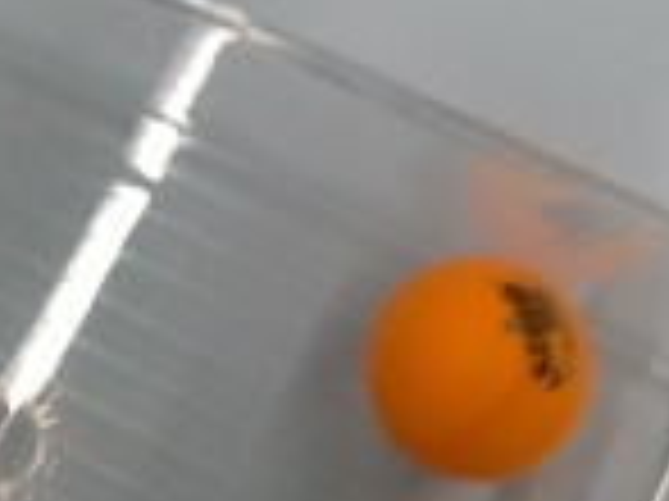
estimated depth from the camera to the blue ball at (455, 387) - No blue ball in this image
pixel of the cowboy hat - No cowboy hat in view
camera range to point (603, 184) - 21.1 cm
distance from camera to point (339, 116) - 21.7 cm
